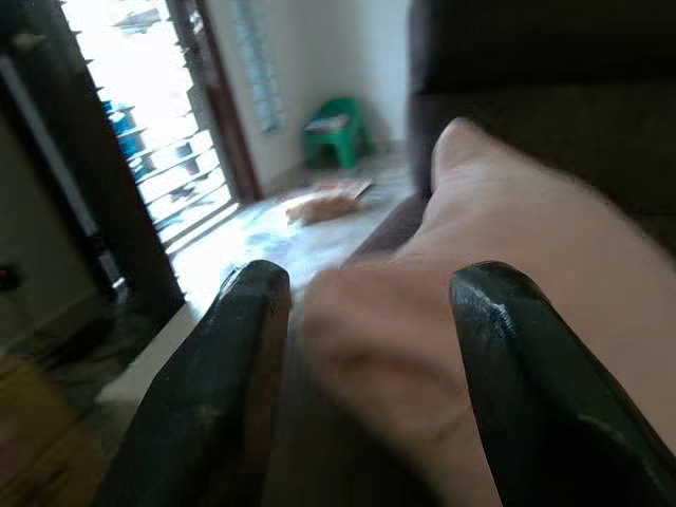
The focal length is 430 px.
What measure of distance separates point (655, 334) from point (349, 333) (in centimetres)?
20.2

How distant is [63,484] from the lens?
2.915ft

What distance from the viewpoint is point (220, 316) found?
0.236 ft

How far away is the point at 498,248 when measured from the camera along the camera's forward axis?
27.5 centimetres

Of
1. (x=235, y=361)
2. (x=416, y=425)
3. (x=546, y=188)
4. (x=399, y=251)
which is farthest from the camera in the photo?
(x=546, y=188)

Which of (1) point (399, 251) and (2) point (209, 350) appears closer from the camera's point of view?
(2) point (209, 350)

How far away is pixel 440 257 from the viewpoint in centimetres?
26.7

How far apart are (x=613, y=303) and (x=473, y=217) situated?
0.348 feet

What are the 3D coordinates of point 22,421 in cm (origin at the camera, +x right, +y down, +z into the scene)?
(-62.2, 33.1, 82.9)

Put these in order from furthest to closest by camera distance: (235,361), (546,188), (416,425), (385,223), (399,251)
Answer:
(385,223) > (546,188) > (399,251) > (416,425) > (235,361)

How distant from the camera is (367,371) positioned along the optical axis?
23.0cm

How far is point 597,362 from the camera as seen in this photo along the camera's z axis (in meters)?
0.064

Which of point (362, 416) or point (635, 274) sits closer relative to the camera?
point (362, 416)

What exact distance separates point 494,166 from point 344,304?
0.272 m

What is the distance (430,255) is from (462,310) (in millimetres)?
181

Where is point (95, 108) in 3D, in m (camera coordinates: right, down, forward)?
(-0.520, -0.301, 0.896)

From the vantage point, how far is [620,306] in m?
0.274

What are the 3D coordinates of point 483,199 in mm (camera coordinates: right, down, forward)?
(113, -42, 344)

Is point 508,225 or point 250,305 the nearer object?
point 250,305

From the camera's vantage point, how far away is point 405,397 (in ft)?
0.739

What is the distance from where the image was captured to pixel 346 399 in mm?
245

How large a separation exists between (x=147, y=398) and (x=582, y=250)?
0.310 m
